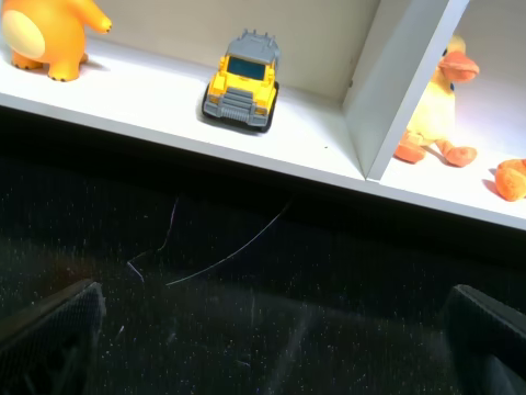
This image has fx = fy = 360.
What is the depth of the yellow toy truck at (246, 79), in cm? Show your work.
Physical size ≈ 7.5 cm
Opposite edges: (234, 120), (259, 35)
Size in the image = √((259 - 234)² + (120 - 35)²) = 89 px
Distance = focal length · physical size / size in the image = 360 · 7.5 / 89 = 30.3 cm
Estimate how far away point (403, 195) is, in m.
0.304
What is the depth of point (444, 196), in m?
0.309
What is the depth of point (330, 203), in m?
0.431
